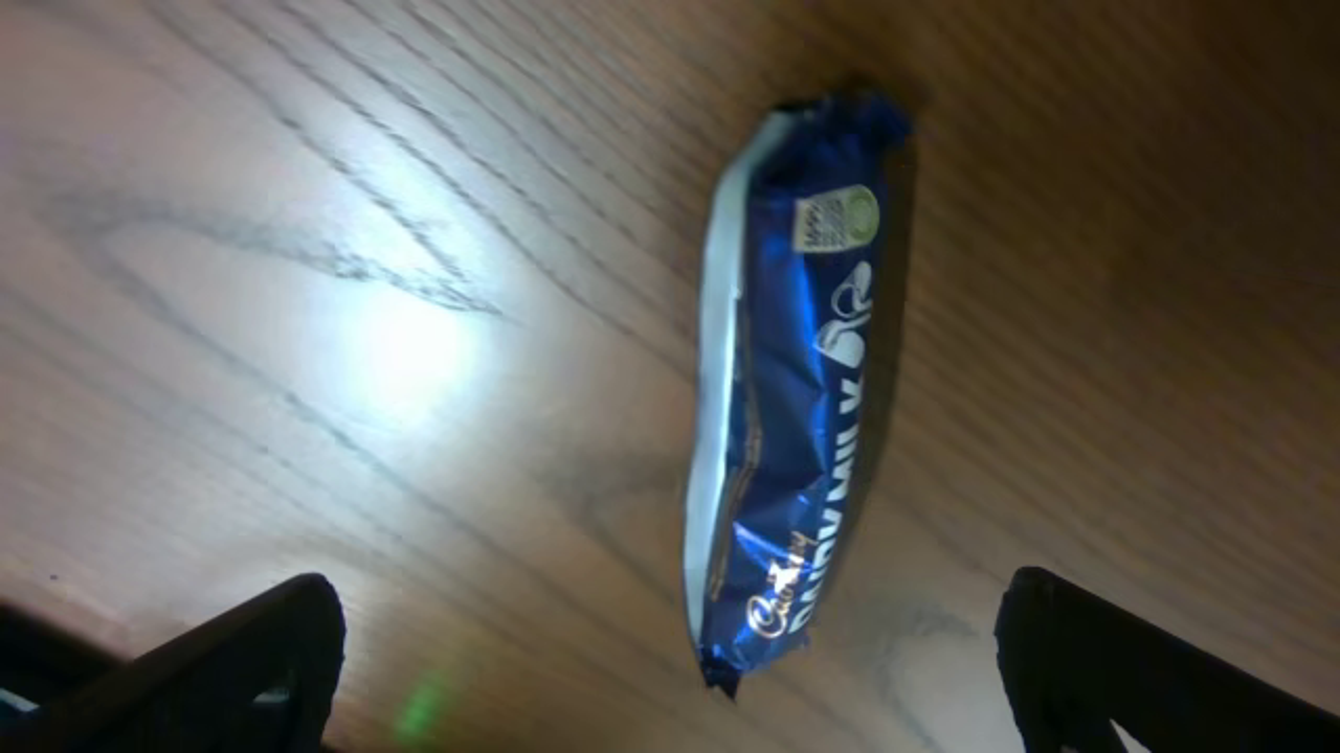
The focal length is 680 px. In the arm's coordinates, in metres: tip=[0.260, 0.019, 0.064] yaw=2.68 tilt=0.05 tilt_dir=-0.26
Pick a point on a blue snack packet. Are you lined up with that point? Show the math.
Blue snack packet: pixel (798, 229)
Going straight down, the gripper lands at: (682, 376)
Error right in the image ≈ 0.022 m
Error up in the image ≈ 0.043 m
Image right, in the arm's axes = (cos(yaw), sin(yaw)) = (cos(2.68), sin(2.68)) = (-0.895, 0.445)
Image up, in the arm's axes = (-sin(yaw), cos(yaw)) = (-0.445, -0.895)
Move = error right * image right + error up * image up = 0.022 * (-0.895, 0.445) + 0.043 * (-0.445, -0.895) = (-0.039, -0.029) m
New position = tip + move = (0.260, 0.019) + (-0.039, -0.029) = (0.221, -0.010) m
Distance to move = sqrt((-0.039)^2 + (-0.029)^2) = 0.049 m
Lined up (within 0.02 m)? 0.049 >= 0.02, so no
